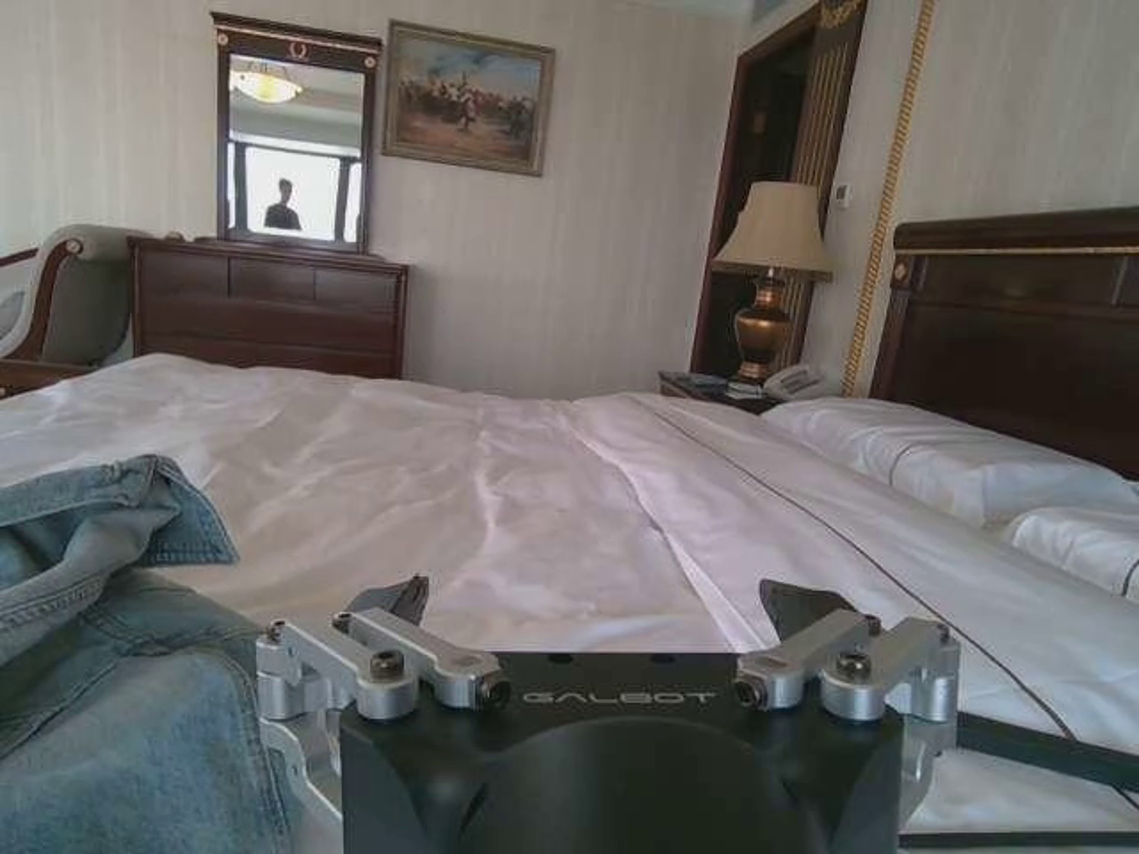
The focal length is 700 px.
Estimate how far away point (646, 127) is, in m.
3.71
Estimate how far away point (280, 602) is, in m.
0.65
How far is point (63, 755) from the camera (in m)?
0.33
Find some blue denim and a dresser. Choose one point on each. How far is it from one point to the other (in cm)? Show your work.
Blue denim: at (132, 751), depth ≈ 34.3 cm
Dresser: at (216, 301), depth ≈ 307.2 cm
Gap in the image plane ≈ 150.2 cm
Depth gap = 307.2 - 34.3 = 272.9 cm
Distance = √(gap in the image plane² + depth gap²) = √(150.2² + 272.9²) = 311.5 cm
